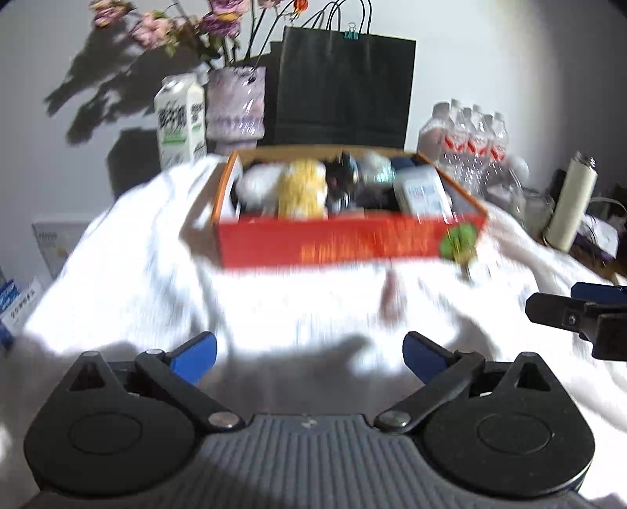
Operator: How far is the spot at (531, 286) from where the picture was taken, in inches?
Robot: 11.5 inches
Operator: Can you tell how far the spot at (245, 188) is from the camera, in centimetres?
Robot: 35.2 centimetres
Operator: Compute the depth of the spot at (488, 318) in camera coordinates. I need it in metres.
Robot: 0.250 metres
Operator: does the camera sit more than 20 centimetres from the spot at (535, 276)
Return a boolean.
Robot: True
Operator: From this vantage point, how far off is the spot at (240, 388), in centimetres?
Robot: 18.6 centimetres
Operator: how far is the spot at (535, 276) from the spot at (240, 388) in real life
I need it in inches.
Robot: 14.6 inches
